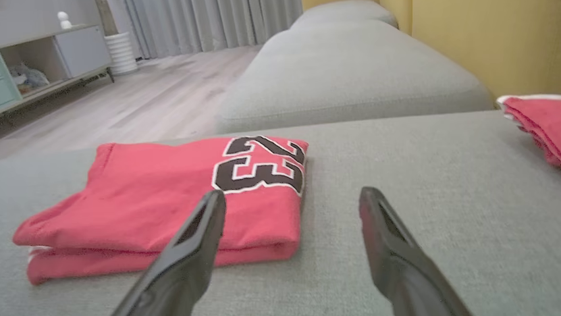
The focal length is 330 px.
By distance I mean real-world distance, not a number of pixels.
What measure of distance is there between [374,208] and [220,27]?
3.925 metres

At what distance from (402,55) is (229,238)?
68.8cm

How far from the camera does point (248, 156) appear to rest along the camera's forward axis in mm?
282

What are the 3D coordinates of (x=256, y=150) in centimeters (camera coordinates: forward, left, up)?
(28.9, 2.1, 0.7)

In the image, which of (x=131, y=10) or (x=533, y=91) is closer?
(x=533, y=91)

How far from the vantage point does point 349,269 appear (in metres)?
0.209

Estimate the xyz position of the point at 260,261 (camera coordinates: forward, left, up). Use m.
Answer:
(0.225, 0.013, -0.071)

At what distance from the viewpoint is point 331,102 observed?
2.065 feet

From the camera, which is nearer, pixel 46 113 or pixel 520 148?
pixel 520 148

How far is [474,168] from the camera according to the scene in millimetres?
286

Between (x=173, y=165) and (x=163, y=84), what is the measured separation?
2.516 m

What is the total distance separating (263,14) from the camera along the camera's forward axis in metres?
3.557

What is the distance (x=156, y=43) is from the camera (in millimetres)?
3880

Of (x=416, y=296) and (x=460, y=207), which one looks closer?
(x=416, y=296)

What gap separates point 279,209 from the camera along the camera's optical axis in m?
0.227

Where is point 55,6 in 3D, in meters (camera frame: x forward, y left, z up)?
(2.818, 1.879, 1.264)

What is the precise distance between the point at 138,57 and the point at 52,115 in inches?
75.88

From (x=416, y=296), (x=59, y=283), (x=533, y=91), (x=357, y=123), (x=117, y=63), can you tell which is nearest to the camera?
(x=416, y=296)

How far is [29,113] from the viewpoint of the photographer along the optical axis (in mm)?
2458

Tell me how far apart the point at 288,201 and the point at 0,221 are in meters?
0.313

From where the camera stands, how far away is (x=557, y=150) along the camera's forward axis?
25.2cm

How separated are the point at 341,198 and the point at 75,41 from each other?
9.736ft

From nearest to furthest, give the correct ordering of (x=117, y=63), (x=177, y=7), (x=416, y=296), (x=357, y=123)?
1. (x=416, y=296)
2. (x=357, y=123)
3. (x=117, y=63)
4. (x=177, y=7)
